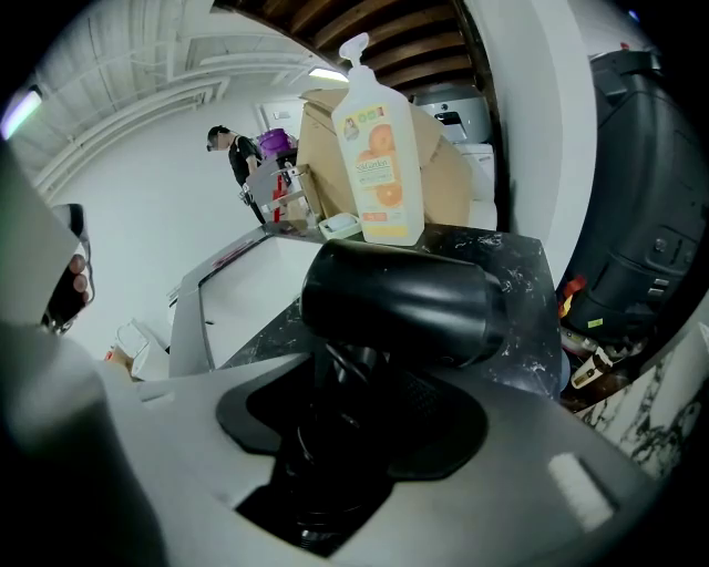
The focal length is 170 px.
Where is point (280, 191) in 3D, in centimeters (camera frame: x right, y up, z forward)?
(-29.5, 35.9, 61.2)

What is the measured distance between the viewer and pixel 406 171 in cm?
18.3

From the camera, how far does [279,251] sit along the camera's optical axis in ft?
1.65

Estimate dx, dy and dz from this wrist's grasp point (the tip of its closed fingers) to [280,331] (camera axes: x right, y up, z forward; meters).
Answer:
(-0.080, -0.011, 0.081)

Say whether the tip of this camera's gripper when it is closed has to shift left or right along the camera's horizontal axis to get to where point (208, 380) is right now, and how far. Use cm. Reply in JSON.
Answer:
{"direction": "left", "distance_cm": 4.8}

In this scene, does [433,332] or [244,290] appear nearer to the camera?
[433,332]

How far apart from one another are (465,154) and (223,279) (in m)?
1.07

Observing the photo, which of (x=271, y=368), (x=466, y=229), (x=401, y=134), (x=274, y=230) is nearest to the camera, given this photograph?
(x=271, y=368)

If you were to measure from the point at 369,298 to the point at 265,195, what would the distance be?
1126 mm

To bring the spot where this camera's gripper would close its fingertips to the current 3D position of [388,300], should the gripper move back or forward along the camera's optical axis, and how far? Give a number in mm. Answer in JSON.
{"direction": "back", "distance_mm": 29}

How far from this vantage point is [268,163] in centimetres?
69.5

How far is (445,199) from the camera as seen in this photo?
321 millimetres

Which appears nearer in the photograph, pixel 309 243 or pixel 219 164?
pixel 309 243

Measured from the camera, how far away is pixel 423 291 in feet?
0.25

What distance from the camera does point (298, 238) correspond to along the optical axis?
46.1 cm

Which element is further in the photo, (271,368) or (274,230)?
(274,230)

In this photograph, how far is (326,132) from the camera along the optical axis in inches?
10.36

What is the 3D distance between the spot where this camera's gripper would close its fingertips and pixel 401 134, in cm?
23.6

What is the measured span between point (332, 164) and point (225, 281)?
0.43 m

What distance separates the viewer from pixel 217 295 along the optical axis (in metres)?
0.37

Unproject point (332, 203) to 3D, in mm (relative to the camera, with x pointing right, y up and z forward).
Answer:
(-54, 206, 433)

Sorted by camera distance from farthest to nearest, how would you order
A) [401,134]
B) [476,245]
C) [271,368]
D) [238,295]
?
1. [238,295]
2. [476,245]
3. [401,134]
4. [271,368]

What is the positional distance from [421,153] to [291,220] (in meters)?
0.50

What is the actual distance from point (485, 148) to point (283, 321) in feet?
3.23

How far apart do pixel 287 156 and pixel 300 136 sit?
19.06 inches

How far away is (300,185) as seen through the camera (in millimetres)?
383

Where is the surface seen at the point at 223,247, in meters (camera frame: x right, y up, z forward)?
(-1.734, 0.413, 1.899)
